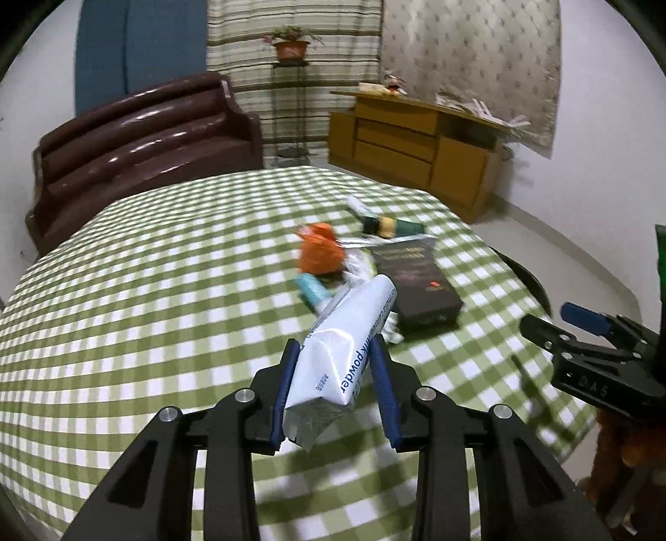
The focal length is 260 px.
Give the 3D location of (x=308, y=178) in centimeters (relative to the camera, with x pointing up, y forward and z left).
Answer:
(16.0, 43.5, 4.2)

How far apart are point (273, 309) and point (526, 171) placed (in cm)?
183.8

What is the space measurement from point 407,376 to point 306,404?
3.7 centimetres

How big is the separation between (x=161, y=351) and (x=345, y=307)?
148 millimetres

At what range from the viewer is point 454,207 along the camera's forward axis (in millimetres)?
1394

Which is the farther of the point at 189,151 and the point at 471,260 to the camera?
the point at 189,151

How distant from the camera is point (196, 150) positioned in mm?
1491

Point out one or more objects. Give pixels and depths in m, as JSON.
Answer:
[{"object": "teal sachet", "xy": [314, 289], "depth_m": 0.190}, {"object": "orange wrapper", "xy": [320, 251], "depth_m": 0.200}, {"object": "green checked table", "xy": [161, 293], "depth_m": 0.204}, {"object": "dark box", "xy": [416, 285], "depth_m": 0.181}, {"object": "white milk powder sachet", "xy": [348, 336], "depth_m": 0.103}]

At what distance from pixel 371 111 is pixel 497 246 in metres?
1.139

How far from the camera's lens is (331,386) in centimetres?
8.5

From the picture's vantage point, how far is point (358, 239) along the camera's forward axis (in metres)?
0.251

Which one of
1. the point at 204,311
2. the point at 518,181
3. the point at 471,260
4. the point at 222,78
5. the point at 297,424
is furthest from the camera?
the point at 222,78

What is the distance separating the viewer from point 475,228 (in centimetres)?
136.2

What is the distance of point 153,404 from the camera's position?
12.8 cm

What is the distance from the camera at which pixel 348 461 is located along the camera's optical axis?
0.361 ft

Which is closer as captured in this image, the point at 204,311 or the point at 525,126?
the point at 204,311

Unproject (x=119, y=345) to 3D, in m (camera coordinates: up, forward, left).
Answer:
(-0.060, 0.158, 0.179)

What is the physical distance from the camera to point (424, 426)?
63 mm
